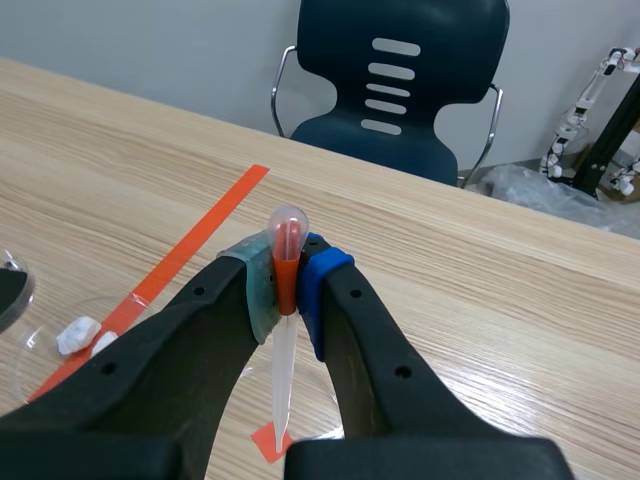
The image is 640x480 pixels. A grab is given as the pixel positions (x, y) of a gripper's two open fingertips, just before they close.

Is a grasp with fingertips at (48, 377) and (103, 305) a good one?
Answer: Yes

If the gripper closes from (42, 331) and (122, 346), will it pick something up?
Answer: No

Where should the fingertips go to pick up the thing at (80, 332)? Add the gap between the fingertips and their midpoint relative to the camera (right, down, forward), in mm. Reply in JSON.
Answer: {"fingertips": [[41, 388], [116, 299]], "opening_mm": 72, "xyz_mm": [-169, 71, 269]}

